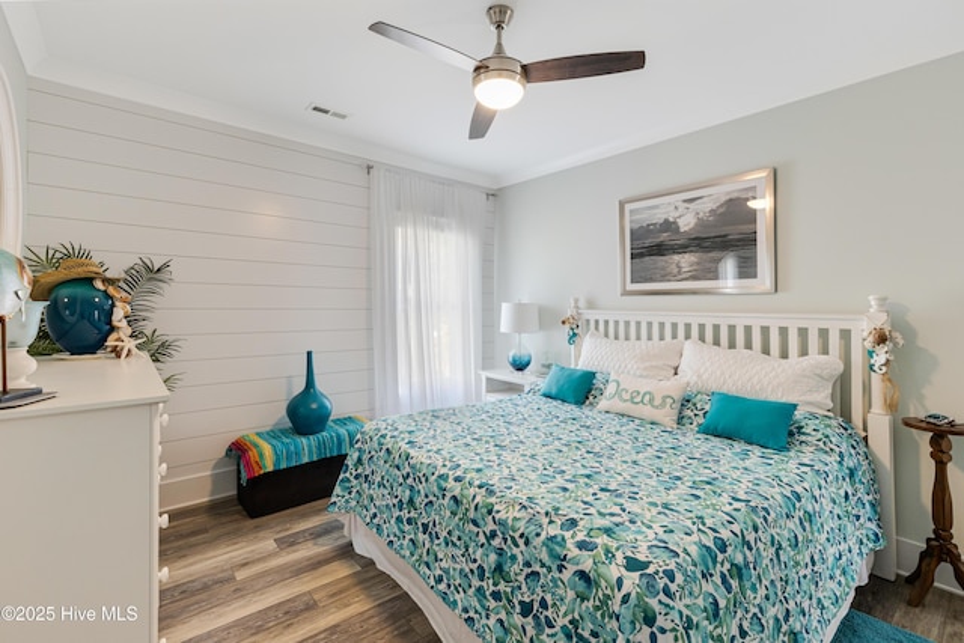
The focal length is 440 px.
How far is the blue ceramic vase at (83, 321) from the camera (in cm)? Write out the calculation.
Opposite edges: (79, 279), (79, 355)
Actual span: about 29.2 cm
Span in the image = 355 - 279 = 76 px
Depth = focal length * actual span / span in the image = 440 * 29.2 / 76 = 169.1 cm
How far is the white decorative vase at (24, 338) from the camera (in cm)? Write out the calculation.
Opposite edges: (29, 300), (14, 387)
Actual span: about 22.4 cm
Span in the image = sqrt((29 - 14)^2 + (387 - 300)^2) = 88 px
Depth = focal length * actual span / span in the image = 440 * 22.4 / 88 = 112.0 cm
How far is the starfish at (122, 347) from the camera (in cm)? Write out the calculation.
Opposite edges: (104, 344), (139, 350)
Actual span: about 14.6 cm
Span in the image = sqrt((139 - 104)^2 + (350 - 344)^2) = 36 px
Depth = focal length * actual span / span in the image = 440 * 14.6 / 36 = 178.4 cm
